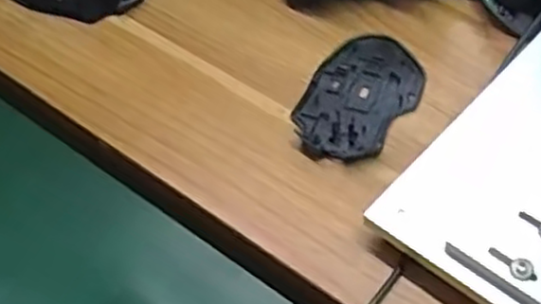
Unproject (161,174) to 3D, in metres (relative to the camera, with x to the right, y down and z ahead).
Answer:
(-0.065, 0.014, 0.455)

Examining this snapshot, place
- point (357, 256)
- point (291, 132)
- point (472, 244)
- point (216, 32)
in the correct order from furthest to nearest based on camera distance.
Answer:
point (216, 32) → point (291, 132) → point (357, 256) → point (472, 244)

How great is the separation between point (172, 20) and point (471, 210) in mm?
280

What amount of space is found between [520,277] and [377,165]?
0.426 feet

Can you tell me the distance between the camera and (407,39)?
1.727 feet

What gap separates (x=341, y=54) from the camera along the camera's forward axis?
0.524 meters

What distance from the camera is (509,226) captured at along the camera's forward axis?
386 mm

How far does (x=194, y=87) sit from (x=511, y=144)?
0.712 feet

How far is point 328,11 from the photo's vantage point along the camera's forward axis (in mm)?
560

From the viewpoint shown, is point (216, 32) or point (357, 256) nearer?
point (357, 256)

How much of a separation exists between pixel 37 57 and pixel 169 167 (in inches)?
6.36

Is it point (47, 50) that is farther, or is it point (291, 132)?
point (47, 50)

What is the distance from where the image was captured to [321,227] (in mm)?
434

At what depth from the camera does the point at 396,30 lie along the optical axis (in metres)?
0.536

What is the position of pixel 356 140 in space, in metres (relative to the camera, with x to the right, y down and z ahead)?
(0.056, -0.007, 0.471)

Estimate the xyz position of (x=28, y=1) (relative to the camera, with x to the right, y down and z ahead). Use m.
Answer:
(-0.184, -0.116, 0.595)

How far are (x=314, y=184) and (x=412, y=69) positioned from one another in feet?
0.391

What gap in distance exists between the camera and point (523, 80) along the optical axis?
464 mm

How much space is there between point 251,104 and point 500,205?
0.184 m

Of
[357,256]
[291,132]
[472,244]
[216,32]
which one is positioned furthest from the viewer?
[216,32]

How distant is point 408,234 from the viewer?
40.0 centimetres

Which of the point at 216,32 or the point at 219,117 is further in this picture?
the point at 216,32

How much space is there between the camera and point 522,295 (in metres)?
0.357
